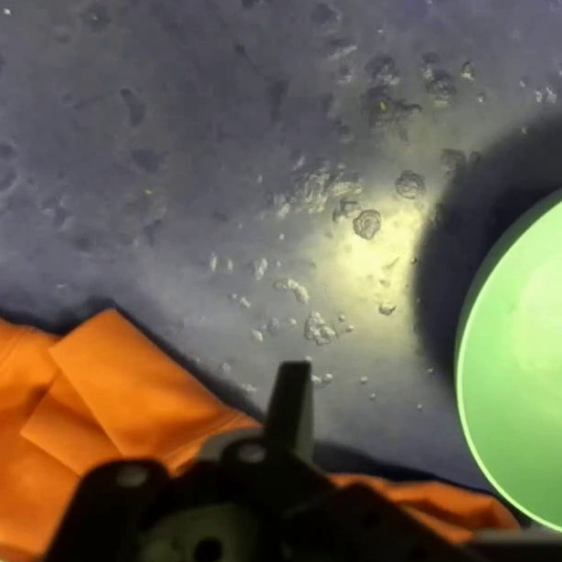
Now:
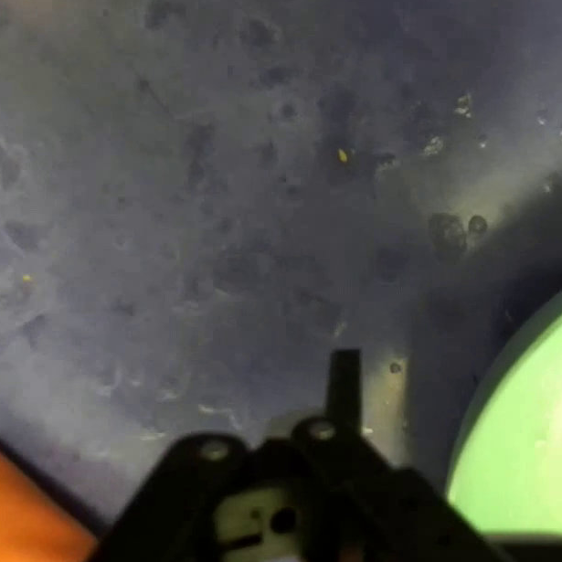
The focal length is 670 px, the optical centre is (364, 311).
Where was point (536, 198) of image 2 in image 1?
[517, 139]
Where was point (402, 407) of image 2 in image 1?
[417, 288]
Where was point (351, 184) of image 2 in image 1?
[387, 126]
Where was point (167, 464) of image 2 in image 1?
on the gripper
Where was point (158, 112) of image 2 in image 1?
[249, 70]
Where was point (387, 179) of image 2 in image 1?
[412, 123]
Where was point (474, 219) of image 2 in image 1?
[473, 153]
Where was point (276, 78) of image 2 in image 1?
[336, 47]
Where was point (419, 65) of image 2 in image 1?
[439, 41]
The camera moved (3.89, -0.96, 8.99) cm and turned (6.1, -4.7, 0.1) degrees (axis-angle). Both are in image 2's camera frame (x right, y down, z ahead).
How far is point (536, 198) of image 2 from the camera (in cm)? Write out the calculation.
In image 1: (517, 139)
Lens distortion: small
Corrected for the turn = (517, 139) rotated by (-6.1, 4.7, -0.1) degrees = (572, 210)
Parallax in x = 572 - 536 = 36 px
Pixels from centre = 572 - 364 = 208 px
Depth = (focal length * move right - pixels from centre * move ahead) / parallax = (670 * 3.89 - 208 * 8.99) / 36 = (2606.3 - 1869.92) / 36 = 736.38 / 36 = 20.5 cm
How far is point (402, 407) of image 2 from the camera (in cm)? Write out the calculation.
In image 1: (417, 288)
Lens distortion: small
Corrected for the turn = (417, 288) rotated by (-6.1, 4.7, -0.1) degrees = (473, 359)
Parallax in x = 473 - 402 = 71 px
Pixels from centre = 473 - 364 = 109 px
Depth = (focal length * move right - pixels from centre * move ahead) / parallax = (670 * 3.89 - 109 * 8.99) / 71 = (2606.3 - 979.91) / 71 = 1626.39 / 71 = 22.9 cm
